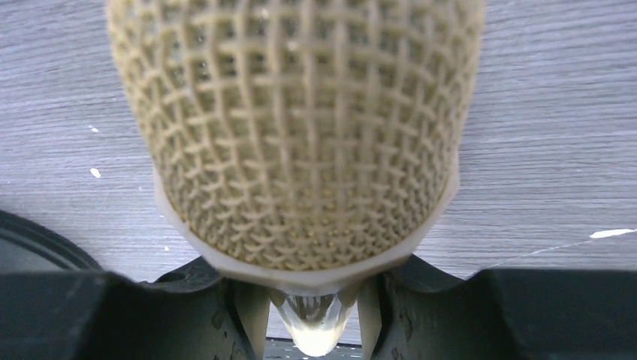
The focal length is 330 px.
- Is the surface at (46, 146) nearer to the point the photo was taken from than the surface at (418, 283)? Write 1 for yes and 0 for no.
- 0
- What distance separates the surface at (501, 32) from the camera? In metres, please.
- It's roughly 0.087 m from the lens.
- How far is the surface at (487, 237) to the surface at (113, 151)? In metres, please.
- I'd say 0.171 m.
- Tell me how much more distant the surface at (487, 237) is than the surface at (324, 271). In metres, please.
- The surface at (487, 237) is 0.077 m farther back.
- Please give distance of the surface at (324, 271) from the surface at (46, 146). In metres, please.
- Close to 0.150 m.
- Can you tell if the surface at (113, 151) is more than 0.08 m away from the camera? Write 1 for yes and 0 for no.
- 1
